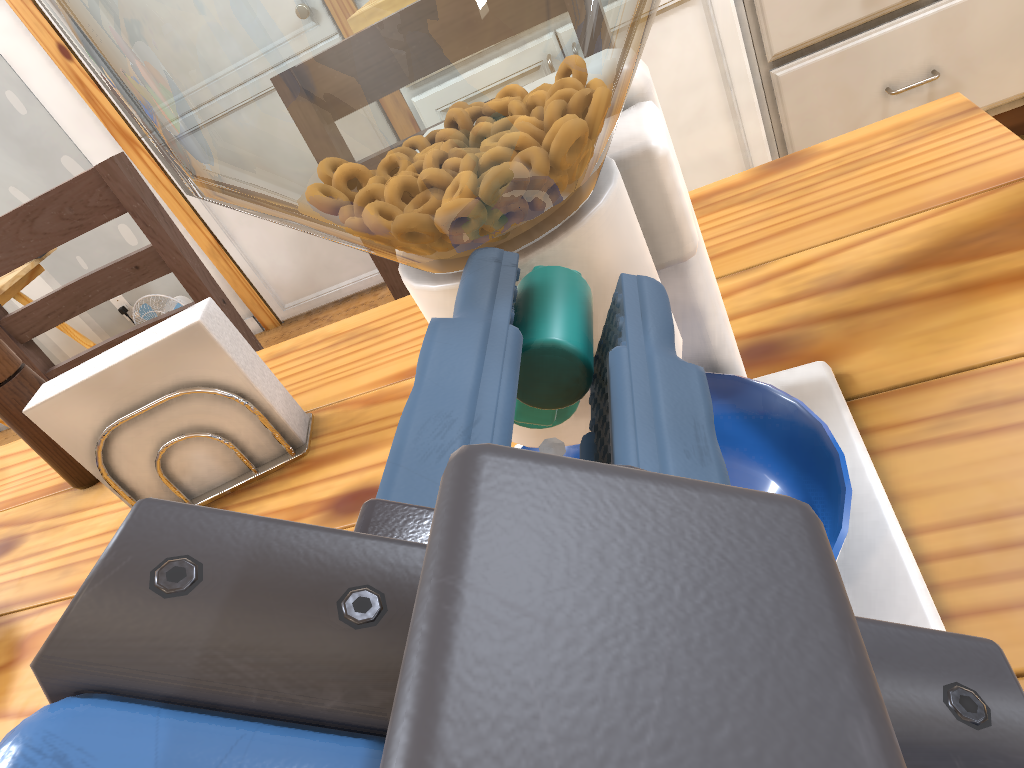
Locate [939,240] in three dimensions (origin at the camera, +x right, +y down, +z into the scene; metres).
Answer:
(0.249, -0.084, 0.409)

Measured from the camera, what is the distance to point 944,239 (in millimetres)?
408

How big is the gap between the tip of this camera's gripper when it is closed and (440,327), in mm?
43

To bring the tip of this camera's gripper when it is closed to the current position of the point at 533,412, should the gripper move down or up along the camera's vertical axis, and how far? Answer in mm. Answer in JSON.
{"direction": "down", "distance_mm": 23}

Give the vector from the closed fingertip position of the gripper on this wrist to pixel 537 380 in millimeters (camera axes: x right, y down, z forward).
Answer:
(-5, 15, -18)

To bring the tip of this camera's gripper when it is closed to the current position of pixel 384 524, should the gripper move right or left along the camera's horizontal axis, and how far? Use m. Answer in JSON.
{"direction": "left", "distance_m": 0.026}

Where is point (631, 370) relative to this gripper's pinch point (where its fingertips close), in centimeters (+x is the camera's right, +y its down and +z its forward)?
(1.1, 1.3, -3.5)

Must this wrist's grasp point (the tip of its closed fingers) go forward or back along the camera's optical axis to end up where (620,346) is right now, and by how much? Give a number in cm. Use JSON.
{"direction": "back", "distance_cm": 2.9}

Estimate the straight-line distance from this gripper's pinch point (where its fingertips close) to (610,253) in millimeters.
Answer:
42

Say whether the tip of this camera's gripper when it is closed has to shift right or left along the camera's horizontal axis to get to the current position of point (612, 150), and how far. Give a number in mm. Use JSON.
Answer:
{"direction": "right", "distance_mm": 22}

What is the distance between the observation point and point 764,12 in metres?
1.534

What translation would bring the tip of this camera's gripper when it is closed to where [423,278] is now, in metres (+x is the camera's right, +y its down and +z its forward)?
(-0.035, -0.014, 0.041)

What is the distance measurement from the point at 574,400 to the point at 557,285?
25mm

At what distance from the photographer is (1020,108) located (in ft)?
5.573

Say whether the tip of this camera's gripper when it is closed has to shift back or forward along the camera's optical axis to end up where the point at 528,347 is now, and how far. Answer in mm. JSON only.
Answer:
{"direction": "back", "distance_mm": 23}

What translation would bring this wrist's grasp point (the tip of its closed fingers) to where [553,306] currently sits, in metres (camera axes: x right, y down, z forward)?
(-0.002, 0.000, -0.015)

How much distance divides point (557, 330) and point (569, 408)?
2.21 inches

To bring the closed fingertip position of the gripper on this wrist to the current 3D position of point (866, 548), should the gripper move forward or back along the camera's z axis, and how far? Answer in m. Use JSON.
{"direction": "forward", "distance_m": 0.117}

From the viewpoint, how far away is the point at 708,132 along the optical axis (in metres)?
1.715
